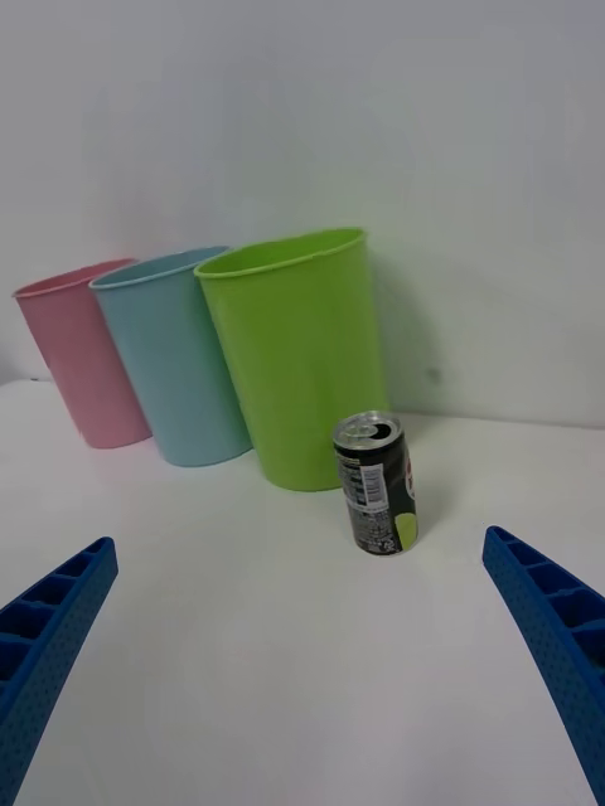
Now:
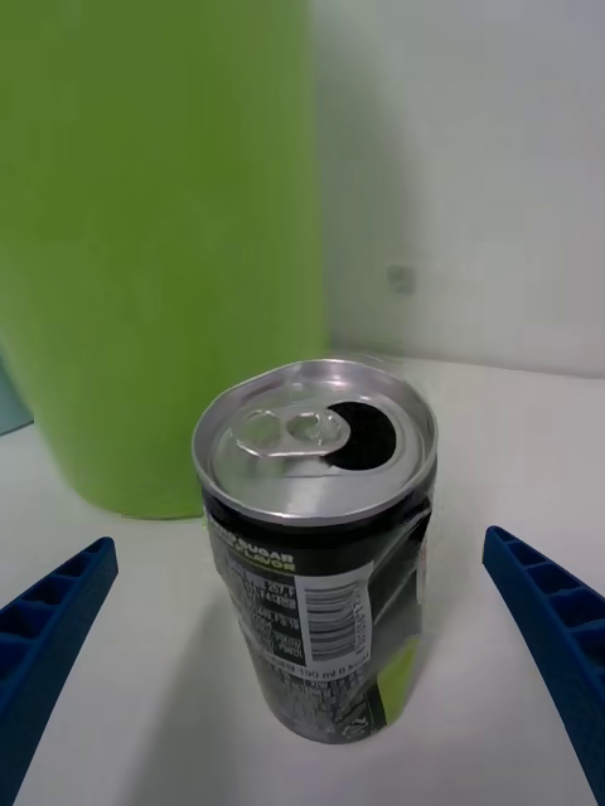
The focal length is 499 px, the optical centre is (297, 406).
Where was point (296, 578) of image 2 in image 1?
[360, 467]
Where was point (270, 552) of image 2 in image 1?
[353, 459]
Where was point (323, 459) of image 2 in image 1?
[369, 437]
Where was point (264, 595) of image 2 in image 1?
[352, 476]
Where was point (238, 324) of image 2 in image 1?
[346, 400]
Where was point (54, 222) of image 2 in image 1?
[281, 367]
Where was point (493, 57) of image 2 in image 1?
[460, 276]
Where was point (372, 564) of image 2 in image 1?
[383, 464]
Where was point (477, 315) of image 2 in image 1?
[475, 392]
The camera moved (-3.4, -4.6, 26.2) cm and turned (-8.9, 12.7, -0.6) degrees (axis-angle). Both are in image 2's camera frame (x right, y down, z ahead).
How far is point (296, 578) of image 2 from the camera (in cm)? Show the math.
Match in image 1: (360, 467)
Lens distortion: small
Without the rotation = (360, 467) rotated by (8.9, -12.7, 0.6) degrees = (248, 389)
Disparity in y = 389 - 578 = -189 px
Pixels from centre = 389 - 406 = -17 px
Depth = (focal length * move down - pixels from centre * move ahead) / disparity = (499 * (-4.6) - (-17) * 26.2) / (-189) = (-2295.4 - (-445.4)) / (-189) = -1850 / (-189) = 9.8 cm
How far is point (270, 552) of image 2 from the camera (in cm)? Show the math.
Match in image 1: (353, 459)
Lens distortion: small
Without the rotation = (353, 459) rotated by (8.9, -12.7, 0.6) degrees = (242, 381)
Disparity in y = 381 - 552 = -171 px
Pixels from centre = 381 - 406 = -25 px
Depth = (focal length * move down - pixels from centre * move ahead) / disparity = (499 * (-4.6) - (-25) * 26.2) / (-171) = (-2295.4 - (-655)) / (-171) = -1640.4 / (-171) = 9.6 cm
